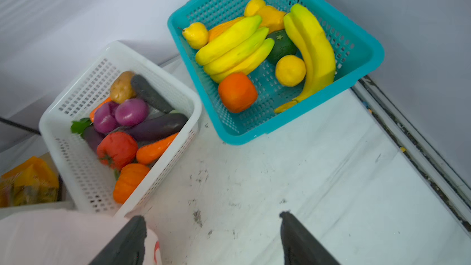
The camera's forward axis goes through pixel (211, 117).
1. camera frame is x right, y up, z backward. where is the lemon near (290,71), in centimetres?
(15.1, 7.8, -35.3)
